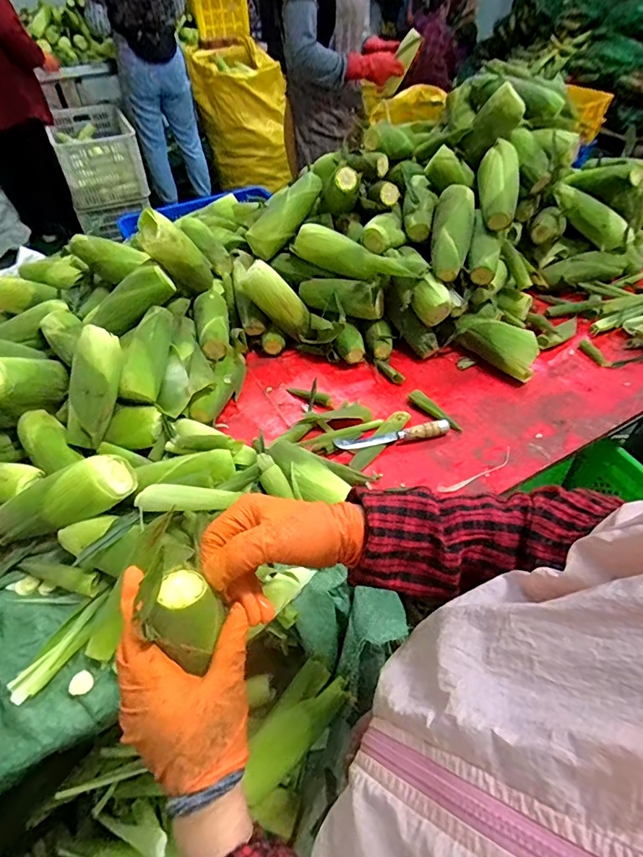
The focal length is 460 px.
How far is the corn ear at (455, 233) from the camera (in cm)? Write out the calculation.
Opposite edges: (460, 184), (445, 283)
True size parallel to the image plane: about 19.9 cm
Apparent size = sqrt((460 - 445)^2 + (283 - 184)^2) = 100 px
Depth = focal length * true size / apparent size = 460 * 19.9 / 100 = 91.5 cm
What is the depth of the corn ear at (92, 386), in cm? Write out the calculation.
Opposite edges: (103, 329), (88, 447)
True size parallel to the image plane: about 19.3 cm
Apparent size = sqrt((103 - 88)^2 + (447 - 329)^2) = 119 px
Depth = focal length * true size / apparent size = 460 * 19.3 / 119 = 74.6 cm
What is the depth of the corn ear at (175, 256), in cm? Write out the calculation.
Opposite edges: (140, 215), (210, 288)
True size parallel to the image plane: about 19.0 cm
Apparent size = sqrt((210 - 140)^2 + (288 - 215)^2) = 101 px
Depth = focal length * true size / apparent size = 460 * 19.0 / 101 = 86.5 cm
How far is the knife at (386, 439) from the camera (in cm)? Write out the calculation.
Opposite edges: (336, 448), (450, 426)
True size parallel to the image plane: about 20.0 cm
Apparent size = sqrt((450 - 336)^2 + (448 - 426)^2) = 116 px
Depth = focal length * true size / apparent size = 460 * 20.0 / 116 = 79.3 cm
